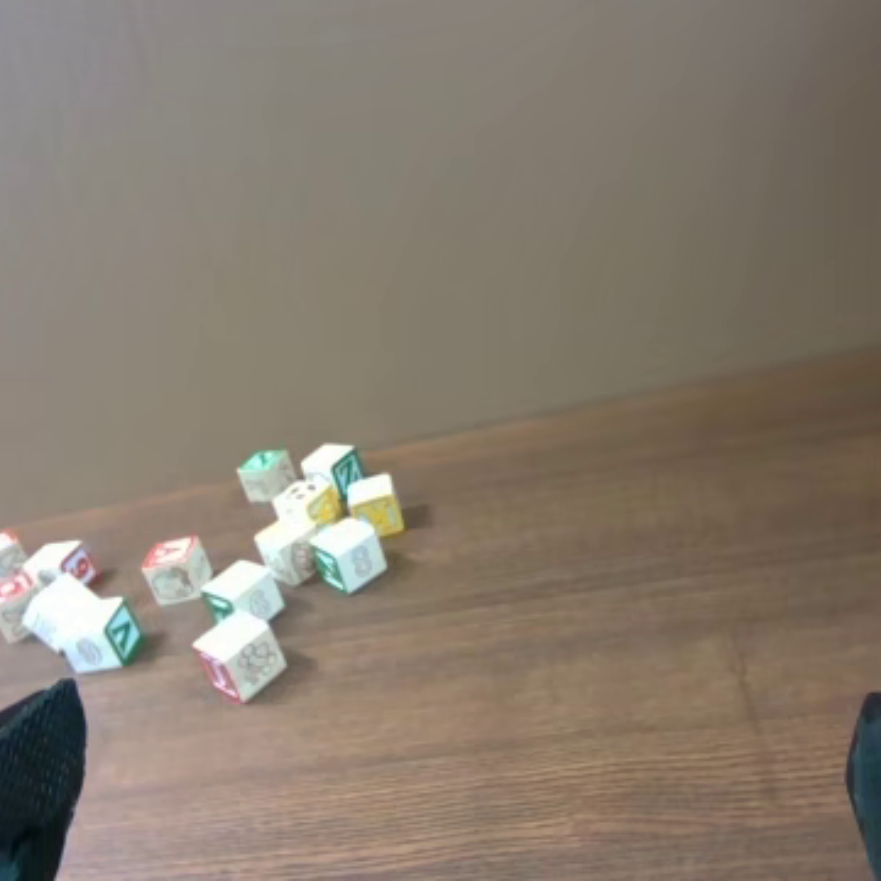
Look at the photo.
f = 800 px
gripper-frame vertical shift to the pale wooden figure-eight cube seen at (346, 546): Down: 17.7 cm
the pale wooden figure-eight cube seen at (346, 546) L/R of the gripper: Left
